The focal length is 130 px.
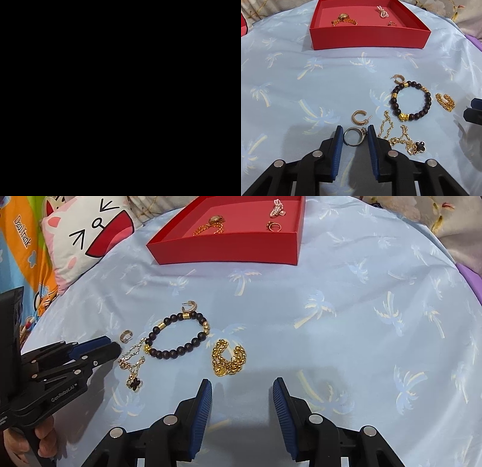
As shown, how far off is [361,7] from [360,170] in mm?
438

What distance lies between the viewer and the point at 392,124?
0.140m

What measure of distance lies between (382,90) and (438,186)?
0.447 ft

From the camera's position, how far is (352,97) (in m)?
0.159

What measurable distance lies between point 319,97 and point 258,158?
105 millimetres

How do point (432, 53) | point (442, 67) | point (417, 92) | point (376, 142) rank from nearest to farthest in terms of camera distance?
point (376, 142) → point (417, 92) → point (442, 67) → point (432, 53)

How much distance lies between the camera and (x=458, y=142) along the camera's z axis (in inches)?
4.99

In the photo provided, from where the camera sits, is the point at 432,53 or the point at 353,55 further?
the point at 432,53

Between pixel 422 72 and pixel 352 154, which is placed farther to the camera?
pixel 422 72

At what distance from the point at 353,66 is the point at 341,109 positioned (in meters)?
0.081

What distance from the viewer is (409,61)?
0.732ft

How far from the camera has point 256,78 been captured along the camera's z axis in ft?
0.547

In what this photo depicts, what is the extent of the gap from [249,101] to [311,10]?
0.354 meters

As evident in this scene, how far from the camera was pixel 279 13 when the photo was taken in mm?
328

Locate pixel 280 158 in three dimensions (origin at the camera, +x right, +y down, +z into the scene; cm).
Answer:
(-8.0, 6.1, 10.1)

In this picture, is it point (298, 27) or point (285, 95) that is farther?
point (298, 27)

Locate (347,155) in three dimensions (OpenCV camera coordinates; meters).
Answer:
(-0.013, 0.055, 0.114)

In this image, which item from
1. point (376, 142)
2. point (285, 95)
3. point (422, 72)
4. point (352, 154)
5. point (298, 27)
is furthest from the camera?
point (298, 27)

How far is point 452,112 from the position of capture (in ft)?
0.513

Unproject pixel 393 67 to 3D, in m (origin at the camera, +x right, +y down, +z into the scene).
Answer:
(0.052, -0.050, 0.206)

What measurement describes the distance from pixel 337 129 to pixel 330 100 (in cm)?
5.1

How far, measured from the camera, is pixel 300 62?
197mm

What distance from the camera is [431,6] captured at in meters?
0.411
